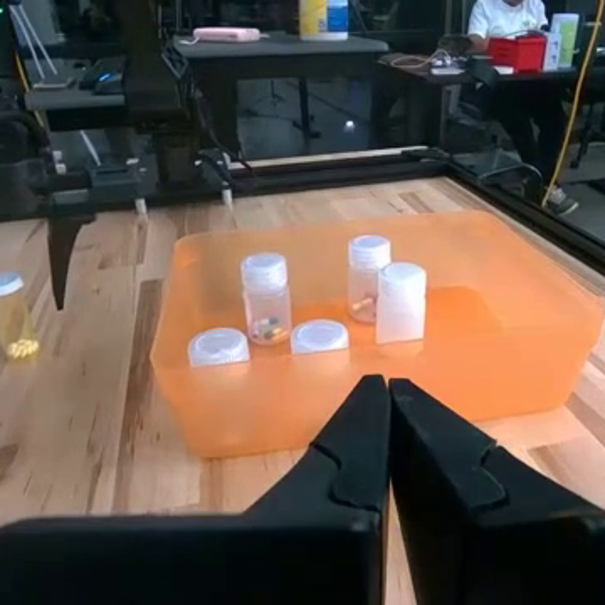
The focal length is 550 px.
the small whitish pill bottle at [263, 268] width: 3.2 centimetres
